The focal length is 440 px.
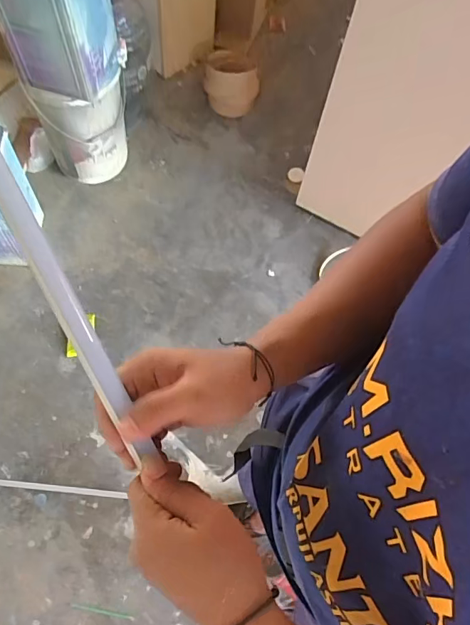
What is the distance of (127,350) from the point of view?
1.446m

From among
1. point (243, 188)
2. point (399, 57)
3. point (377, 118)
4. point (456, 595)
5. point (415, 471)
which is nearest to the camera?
point (456, 595)

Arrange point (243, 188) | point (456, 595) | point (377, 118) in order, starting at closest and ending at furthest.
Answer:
point (456, 595) < point (377, 118) < point (243, 188)

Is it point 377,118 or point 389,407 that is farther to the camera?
point 377,118

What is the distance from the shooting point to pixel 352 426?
285 mm

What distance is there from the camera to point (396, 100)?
1.389 metres

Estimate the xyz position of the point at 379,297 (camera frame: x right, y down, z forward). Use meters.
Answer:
(0.112, -0.005, 0.373)

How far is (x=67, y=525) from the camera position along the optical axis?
1.129 meters

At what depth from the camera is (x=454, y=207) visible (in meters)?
0.352

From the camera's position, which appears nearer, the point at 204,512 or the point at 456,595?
the point at 456,595

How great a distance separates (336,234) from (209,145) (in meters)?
0.596

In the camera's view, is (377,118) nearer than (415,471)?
No

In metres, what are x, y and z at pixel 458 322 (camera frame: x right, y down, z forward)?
(0.102, 0.008, 0.219)

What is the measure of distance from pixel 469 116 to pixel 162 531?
1.503 m

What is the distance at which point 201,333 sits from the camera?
1498 millimetres

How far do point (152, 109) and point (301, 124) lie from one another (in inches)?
23.20

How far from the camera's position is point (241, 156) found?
1839 mm

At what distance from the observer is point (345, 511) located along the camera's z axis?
0.921 ft

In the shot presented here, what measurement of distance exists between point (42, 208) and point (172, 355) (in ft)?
4.976

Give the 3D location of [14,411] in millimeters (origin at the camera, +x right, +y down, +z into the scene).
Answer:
(-679, 307, 1270)

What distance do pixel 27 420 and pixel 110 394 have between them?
45.64 inches

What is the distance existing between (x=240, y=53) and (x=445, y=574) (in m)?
2.008

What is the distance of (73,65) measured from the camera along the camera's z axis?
132.4cm
